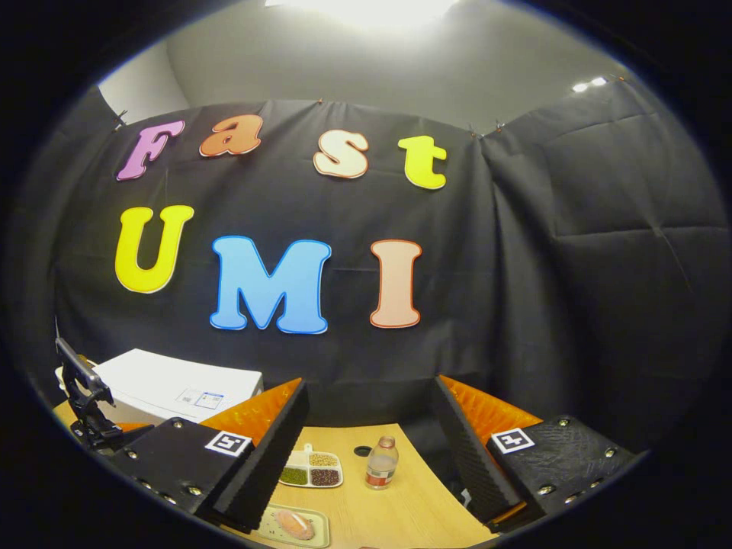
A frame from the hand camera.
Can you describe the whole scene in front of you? Two black and orange gripper jaws with square printed markers reach over a wooden table. Beyond them are a divided dish of small grains or beans, a clear bottle, a tray with a pinkish item on it and a white box. A black cloth hangs behind, with colourful letters spelling 'Fast UMI'.
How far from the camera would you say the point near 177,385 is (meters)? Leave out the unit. 0.344
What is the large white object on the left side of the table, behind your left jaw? It is a white box with a label on its side.
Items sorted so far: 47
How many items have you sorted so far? 47 items
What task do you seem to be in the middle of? You seem to be getting ready to handle something on the table, though nothing is in your grip yet and the exact task isn't clear.
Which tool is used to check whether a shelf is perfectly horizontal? A spirit level
